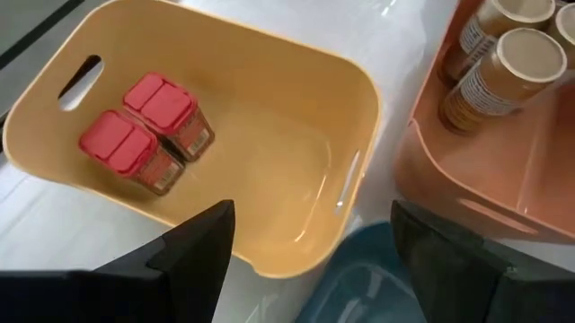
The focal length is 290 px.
**When the gripper slides sideways to push the tan-lidded jar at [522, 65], which side of the gripper leads, left or right, from the camera's view?**
right

**If the gripper was sweeping rightward in the camera view to line up with the tan-lidded jar and stopped now, which describes its error, overshot or stopped short?**
stopped short

